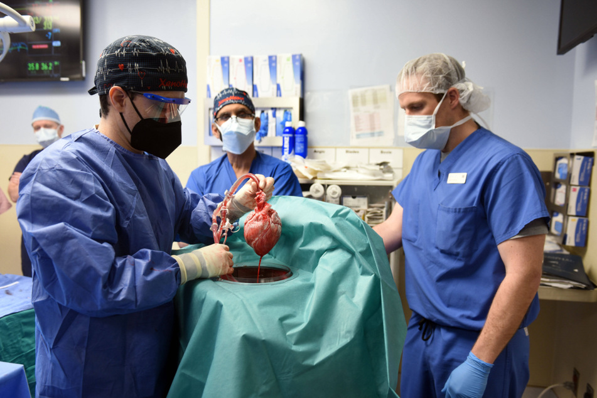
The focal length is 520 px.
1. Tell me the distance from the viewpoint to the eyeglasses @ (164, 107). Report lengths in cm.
113.6 centimetres
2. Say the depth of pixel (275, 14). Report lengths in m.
2.533 metres
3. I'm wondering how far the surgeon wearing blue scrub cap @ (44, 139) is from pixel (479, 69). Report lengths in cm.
219.8 centimetres
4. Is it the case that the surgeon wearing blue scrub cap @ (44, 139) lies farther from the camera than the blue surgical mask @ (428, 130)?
yes
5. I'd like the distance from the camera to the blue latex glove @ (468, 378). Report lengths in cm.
127.7 centimetres
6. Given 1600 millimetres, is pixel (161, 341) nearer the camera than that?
yes
